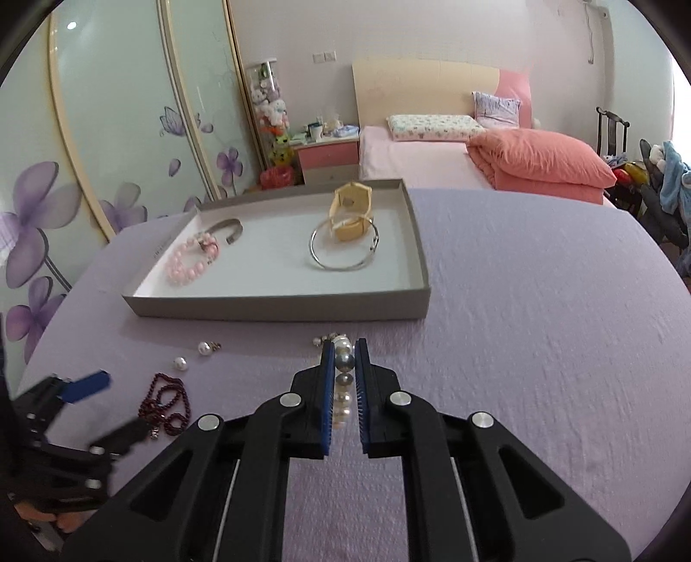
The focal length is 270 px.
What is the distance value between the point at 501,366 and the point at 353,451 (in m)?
0.121

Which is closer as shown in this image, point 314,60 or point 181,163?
point 181,163

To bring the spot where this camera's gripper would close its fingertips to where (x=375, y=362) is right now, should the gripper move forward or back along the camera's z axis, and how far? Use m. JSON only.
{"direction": "forward", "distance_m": 0.058}

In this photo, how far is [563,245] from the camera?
248 millimetres

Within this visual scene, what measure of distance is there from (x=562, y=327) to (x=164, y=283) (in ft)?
1.451

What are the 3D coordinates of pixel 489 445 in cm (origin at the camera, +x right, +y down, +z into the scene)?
(3.9, 4.5, 5.4)

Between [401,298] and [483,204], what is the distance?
242 millimetres

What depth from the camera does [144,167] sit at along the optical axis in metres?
0.889

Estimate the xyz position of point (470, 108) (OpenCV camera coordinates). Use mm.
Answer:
(998, -1358, 1610)

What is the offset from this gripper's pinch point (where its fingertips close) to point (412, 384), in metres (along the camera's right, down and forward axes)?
(0.046, 0.035, 0.040)

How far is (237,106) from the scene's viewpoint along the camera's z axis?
162.0 centimetres

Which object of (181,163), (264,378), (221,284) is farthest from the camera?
(181,163)

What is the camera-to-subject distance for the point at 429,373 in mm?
174

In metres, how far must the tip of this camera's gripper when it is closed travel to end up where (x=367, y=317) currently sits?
0.081

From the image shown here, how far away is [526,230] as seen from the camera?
0.277 metres

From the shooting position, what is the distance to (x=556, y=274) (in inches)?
8.57

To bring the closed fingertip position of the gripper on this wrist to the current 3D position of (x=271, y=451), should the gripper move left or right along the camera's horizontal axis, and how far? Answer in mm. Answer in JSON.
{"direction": "left", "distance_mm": 20}

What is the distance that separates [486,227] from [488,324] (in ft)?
0.496

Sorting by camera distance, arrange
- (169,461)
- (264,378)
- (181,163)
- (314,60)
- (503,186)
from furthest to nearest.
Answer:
(314,60) → (181,163) → (503,186) → (264,378) → (169,461)

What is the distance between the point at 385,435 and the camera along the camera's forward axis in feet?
0.221

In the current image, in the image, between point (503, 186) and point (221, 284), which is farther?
point (503, 186)

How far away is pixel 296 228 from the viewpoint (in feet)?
1.086

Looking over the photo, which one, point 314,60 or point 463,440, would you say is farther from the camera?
point 314,60

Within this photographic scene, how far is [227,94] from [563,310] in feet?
7.088

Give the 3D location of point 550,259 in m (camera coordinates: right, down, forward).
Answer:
(0.233, -0.024, 0.234)

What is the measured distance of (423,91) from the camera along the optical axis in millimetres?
1587

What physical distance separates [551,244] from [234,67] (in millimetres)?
2332
